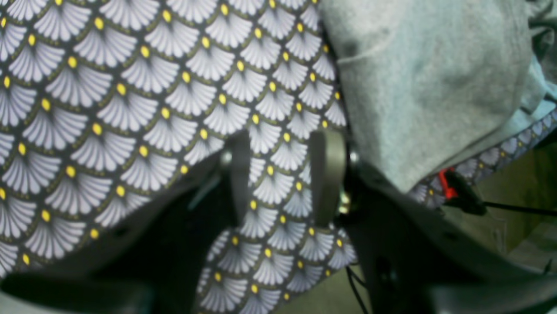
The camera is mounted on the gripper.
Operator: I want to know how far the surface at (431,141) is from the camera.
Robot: 21.6 centimetres from the camera.
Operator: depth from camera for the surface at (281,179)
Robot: Somewhere near 18.2 centimetres.
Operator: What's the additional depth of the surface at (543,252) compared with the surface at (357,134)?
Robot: 122.1 centimetres more distance.
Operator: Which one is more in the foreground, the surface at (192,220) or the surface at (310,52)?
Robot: It looks like the surface at (192,220) is nearer.
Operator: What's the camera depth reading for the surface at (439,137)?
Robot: Around 21.9 centimetres.
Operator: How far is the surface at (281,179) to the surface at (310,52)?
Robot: About 10.3 centimetres, straight-line.
